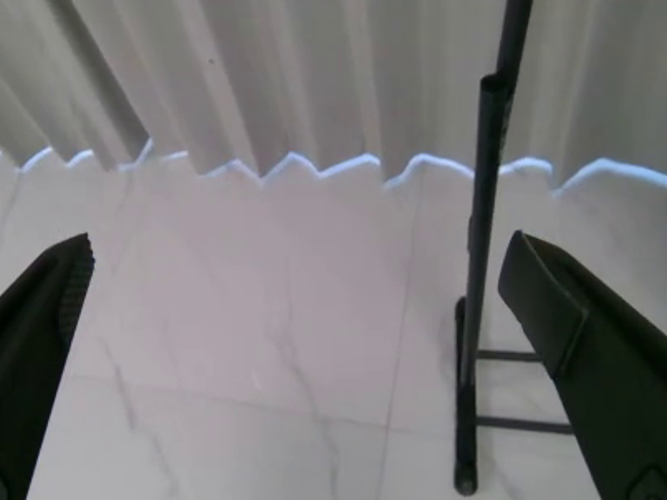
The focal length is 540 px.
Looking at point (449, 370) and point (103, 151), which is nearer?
point (449, 370)

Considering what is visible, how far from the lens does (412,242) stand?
4.416 feet

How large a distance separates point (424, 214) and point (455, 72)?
0.34 m

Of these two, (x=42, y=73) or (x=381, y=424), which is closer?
(x=381, y=424)

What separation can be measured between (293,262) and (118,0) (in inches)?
28.82

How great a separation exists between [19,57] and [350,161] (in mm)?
971

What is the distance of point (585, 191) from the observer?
1371mm

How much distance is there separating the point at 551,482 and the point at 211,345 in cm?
73.6

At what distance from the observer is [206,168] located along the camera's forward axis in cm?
155.8

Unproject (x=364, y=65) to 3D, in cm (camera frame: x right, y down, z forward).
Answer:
(6.7, -41.5, 124.3)

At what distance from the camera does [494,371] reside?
3.711 ft

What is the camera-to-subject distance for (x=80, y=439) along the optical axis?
3.676 ft

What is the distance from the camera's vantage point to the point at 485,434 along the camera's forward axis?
3.469ft

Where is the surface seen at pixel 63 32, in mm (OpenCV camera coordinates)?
(-685, -558, 1297)

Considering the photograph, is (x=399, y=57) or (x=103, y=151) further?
(x=103, y=151)

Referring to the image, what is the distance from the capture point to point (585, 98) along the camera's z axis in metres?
1.25

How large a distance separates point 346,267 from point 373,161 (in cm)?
33.7

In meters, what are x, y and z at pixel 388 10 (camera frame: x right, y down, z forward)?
(0.110, -0.495, 1.152)

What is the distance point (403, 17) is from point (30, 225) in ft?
3.95

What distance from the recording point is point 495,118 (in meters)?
0.55

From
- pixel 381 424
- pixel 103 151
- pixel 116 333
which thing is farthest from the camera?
pixel 103 151

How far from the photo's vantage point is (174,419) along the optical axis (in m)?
1.13

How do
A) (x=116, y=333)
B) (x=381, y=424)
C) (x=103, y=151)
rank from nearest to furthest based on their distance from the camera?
1. (x=381, y=424)
2. (x=116, y=333)
3. (x=103, y=151)
